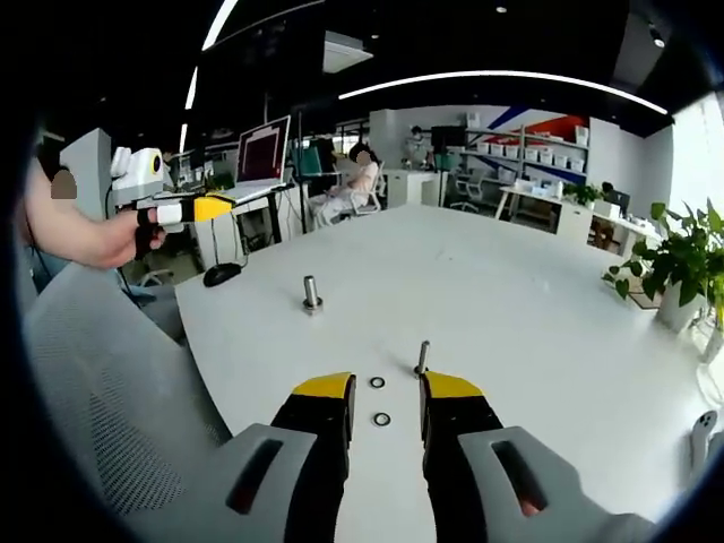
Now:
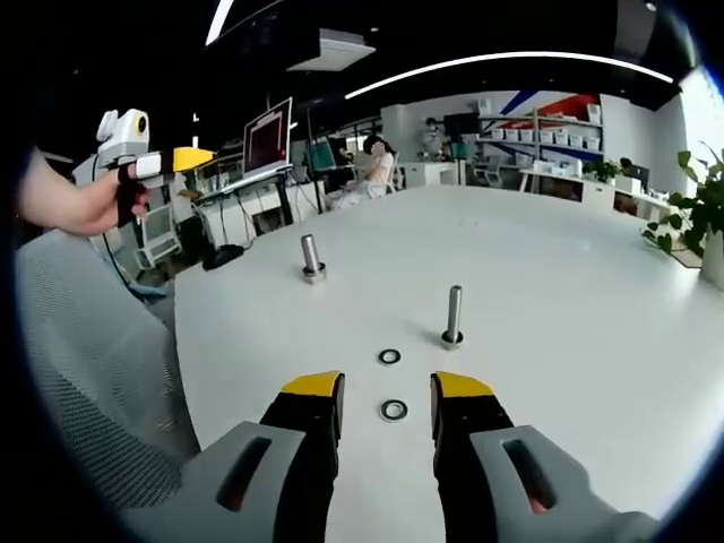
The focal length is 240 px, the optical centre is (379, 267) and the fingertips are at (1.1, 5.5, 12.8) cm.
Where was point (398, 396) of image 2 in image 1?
[385, 410]
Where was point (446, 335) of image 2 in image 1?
[417, 370]
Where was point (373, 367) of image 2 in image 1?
[365, 389]
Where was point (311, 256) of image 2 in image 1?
[311, 293]
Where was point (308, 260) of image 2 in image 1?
[308, 296]
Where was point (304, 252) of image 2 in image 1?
[306, 290]
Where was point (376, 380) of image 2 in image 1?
[368, 399]
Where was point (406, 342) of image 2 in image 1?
[389, 371]
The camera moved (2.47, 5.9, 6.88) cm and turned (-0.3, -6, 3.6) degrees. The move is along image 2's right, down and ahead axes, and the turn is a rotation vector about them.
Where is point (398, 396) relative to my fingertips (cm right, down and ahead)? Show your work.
Match in image 1: (385, 410)
Lens distortion: large, but it has little effect on this depth
With the camera's turn undone = (385, 410) rotated by (0.3, 6, -3.6) degrees = (419, 408)
Parallax in x = 419 - 398 = 21 px
Pixels from centre = 419 - 379 = 40 px
Depth = (focal length * move right - pixels from centre * move ahead) / parallax = (240 * 2.47 - 40 * 6.88) / 21 = (592.8 - 275.2) / 21 = 317.6 / 21 = 15.1 cm
Right of the camera ~ 1.4 cm
Down from the camera ~ 9.0 cm
From the fingertips = (right, down, depth) - fingertips = (1.4, 9.0, 15.1) - (1.1, 5.5, 12.8) = (0.3, 3.5, 2.3) cm
Between the fingers? no
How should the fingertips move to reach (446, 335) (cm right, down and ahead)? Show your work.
Match in image 1: (417, 370)
Lens distortion: too large to triangulate
Depth by eye ~ 19.3 cm
Right of the camera ~ 5.7 cm
Down from the camera ~ 5.8 cm
From the fingertips = (right, down, depth) - fingertips = (5.7, 5.8, 19.3) - (1.1, 5.5, 12.8) = (4.6, 0.3, 6.5) cm
Between the fingers? no
